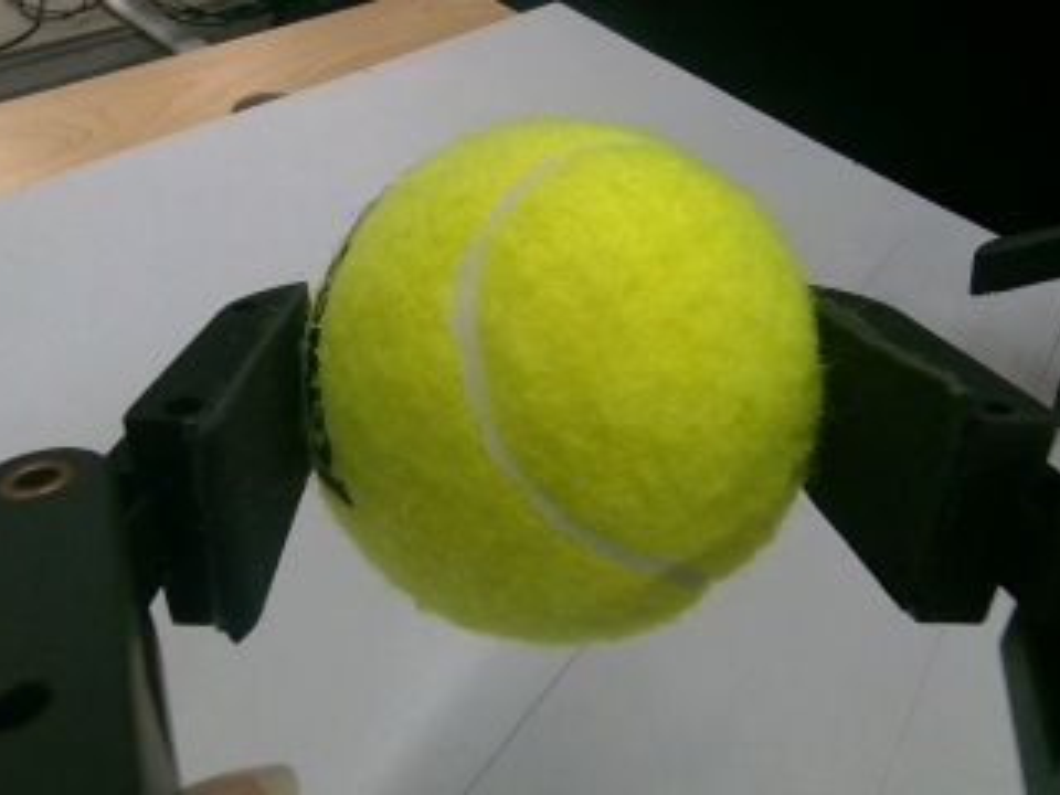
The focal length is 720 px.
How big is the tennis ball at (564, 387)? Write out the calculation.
Real size ≈ 6.6 cm
Opposite edges: (564, 120), (564, 640)
Apparent size = 640 − 120 = 520 px
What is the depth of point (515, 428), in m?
0.079
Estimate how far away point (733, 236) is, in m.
0.087
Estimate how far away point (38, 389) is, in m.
0.245
